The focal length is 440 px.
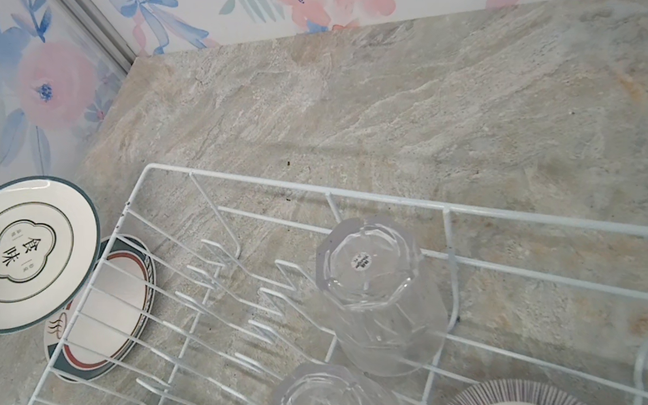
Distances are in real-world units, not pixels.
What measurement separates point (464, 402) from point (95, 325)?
40.5 centimetres

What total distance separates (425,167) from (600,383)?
0.715 feet

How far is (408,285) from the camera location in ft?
0.88

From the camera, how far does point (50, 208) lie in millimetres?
466

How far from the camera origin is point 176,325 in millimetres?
454

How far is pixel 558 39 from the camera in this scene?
46.1 centimetres

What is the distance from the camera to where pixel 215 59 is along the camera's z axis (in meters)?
0.68

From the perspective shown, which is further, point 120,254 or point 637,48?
point 120,254

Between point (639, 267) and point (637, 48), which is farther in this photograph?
point (637, 48)

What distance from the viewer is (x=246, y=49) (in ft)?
2.14

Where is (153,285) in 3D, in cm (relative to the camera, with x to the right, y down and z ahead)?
(-19.6, 8.9, 47.0)

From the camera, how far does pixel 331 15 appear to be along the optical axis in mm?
585

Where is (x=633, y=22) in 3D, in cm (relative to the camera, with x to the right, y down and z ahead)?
(25.2, -13.6, 44.3)

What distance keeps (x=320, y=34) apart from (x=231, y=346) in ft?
1.27

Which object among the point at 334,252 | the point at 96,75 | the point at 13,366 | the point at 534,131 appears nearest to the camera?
the point at 334,252

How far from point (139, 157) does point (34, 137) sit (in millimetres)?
202

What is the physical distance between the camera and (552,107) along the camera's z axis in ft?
1.41

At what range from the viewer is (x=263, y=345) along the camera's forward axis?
0.41 m

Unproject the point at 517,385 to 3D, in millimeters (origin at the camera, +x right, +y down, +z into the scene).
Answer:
(111, 102, 270)

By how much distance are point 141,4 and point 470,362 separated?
2.145 ft

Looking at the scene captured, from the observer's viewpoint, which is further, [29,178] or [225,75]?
[225,75]

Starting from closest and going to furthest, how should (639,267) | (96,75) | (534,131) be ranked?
1. (639,267)
2. (534,131)
3. (96,75)

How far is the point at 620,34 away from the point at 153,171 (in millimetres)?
522
